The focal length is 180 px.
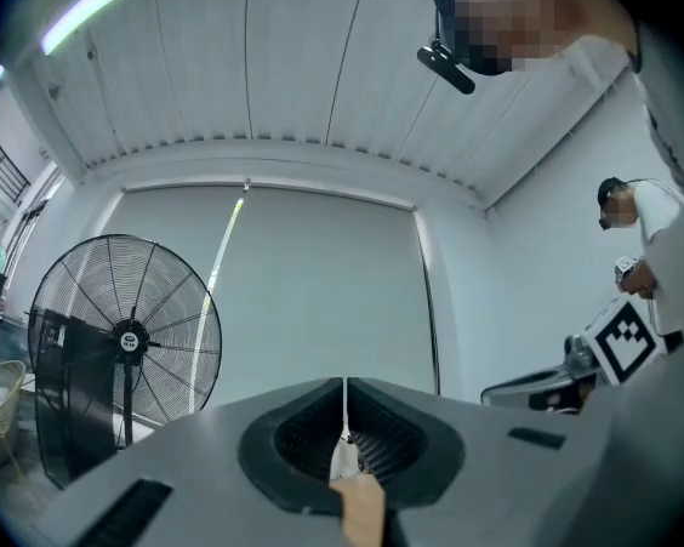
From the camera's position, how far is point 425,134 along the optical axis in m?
1.436

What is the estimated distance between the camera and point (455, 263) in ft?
4.756

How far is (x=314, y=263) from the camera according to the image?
4.636 feet

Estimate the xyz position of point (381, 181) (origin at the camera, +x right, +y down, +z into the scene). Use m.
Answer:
(0.394, -0.929, 1.726)

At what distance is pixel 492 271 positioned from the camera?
1.563 m

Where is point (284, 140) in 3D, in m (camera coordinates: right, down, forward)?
(-0.557, -1.320, 1.549)

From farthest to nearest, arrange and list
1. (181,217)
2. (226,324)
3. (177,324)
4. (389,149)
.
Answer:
(389,149), (181,217), (226,324), (177,324)

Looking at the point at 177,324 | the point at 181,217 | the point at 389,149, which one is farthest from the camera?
the point at 389,149

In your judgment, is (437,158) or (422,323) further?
(437,158)

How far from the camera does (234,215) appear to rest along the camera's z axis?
1.451 metres

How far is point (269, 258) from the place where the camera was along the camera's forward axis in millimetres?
1350

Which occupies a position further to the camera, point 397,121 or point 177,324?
point 397,121

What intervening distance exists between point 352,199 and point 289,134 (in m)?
0.896

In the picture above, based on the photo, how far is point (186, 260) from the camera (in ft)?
3.922

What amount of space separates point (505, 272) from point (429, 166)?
1416 millimetres

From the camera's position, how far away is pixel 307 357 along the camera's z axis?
1116 millimetres

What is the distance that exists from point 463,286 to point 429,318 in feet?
1.284

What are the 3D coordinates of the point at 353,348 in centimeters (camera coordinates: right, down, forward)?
(8.1, 52.3, 120.6)

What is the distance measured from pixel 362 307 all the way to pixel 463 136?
6.270 feet

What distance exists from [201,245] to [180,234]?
0.933ft

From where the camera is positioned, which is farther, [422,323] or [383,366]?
[422,323]

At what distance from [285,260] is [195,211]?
1.036 m

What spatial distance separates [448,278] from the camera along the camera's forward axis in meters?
1.362
